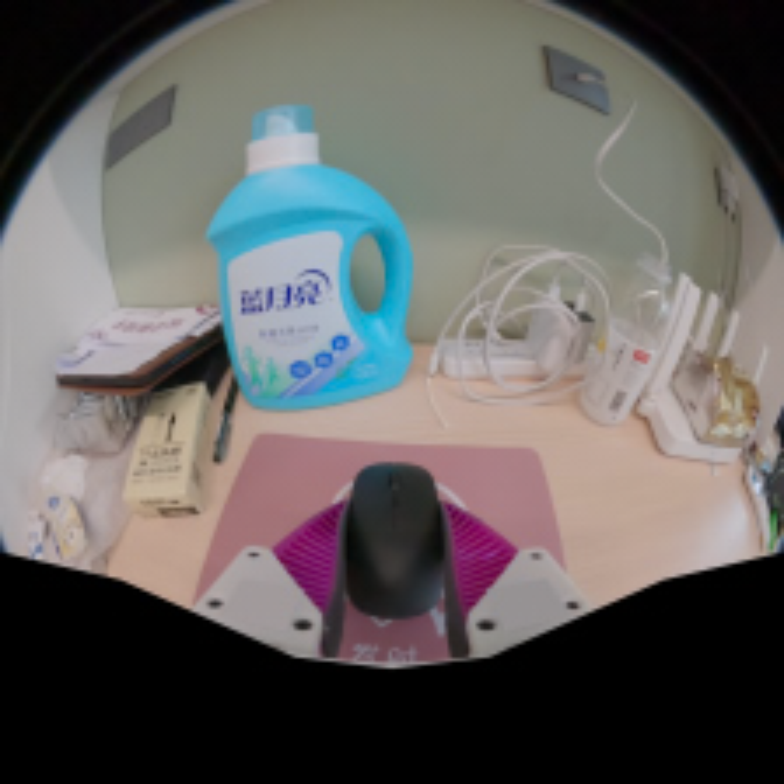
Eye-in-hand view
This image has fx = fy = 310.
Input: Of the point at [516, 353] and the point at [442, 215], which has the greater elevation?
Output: point at [442, 215]
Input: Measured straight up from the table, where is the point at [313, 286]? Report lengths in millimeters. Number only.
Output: 125
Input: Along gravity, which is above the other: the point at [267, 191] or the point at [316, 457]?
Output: point at [267, 191]
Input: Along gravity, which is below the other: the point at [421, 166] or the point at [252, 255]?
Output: point at [252, 255]
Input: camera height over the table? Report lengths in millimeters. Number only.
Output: 206
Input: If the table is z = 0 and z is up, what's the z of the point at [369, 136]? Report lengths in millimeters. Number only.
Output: 258
